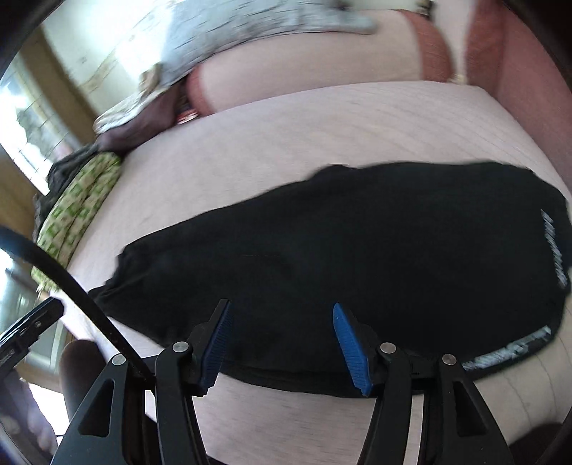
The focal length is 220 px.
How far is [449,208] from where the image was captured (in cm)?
17.1

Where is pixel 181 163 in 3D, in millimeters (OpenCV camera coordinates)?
(-224, -185, 427)

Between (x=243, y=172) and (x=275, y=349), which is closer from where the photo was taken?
(x=275, y=349)

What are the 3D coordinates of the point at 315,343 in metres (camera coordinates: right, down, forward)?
(0.025, 0.074, 0.156)

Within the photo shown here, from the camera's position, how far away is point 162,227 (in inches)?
12.49

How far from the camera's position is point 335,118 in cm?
33.7

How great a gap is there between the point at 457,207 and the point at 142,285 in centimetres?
36.5

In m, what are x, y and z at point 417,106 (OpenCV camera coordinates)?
(0.256, -0.268, 0.299)

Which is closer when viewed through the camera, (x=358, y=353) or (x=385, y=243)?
(x=358, y=353)

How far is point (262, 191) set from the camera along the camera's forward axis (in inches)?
11.38

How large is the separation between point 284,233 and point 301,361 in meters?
0.119

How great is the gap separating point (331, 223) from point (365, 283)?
2.57 inches

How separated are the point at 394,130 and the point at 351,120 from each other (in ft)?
0.259

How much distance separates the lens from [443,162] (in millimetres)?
217

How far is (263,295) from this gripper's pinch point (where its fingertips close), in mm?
63

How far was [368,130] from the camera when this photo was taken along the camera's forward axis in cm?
29.2

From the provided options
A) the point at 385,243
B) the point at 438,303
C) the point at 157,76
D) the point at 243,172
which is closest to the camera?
the point at 438,303

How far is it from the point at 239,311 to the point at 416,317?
147mm

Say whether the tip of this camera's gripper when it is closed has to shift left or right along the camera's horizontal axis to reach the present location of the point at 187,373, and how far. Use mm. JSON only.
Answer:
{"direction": "left", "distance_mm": 35}

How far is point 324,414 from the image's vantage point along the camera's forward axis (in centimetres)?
13.3

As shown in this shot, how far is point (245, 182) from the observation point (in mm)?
312

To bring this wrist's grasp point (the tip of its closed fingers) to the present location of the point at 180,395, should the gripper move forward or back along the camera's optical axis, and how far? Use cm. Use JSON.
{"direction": "back", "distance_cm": 7.8}

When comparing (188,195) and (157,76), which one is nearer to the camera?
(188,195)

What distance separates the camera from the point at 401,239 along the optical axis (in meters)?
0.171

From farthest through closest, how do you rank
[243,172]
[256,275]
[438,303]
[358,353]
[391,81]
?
[391,81] → [243,172] → [256,275] → [438,303] → [358,353]

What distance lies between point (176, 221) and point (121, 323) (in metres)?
0.179

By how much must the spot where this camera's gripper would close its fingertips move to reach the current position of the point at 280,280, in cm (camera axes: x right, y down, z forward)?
(-0.3, -0.7, 6.3)
